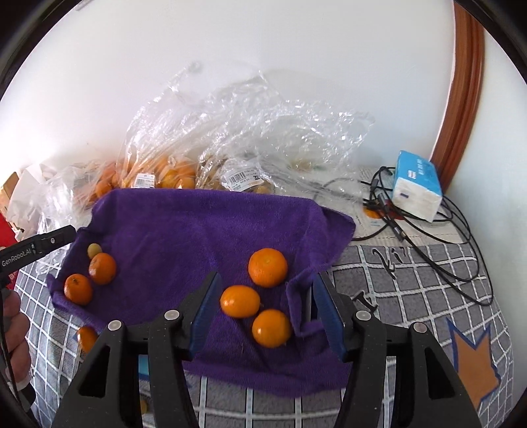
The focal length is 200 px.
> How wide is the large orange mandarin located at 267,263 where the fingers would close on it? [m]
My estimate is 0.039m.
> Distance of the shiny orange located at 103,266 relative to the towel located at 165,238? [m]
It comes to 0.095m.
> How far is the large orange mandarin located at 267,263 located from the blue-white box located at 416,194? [m]
roughly 0.262m
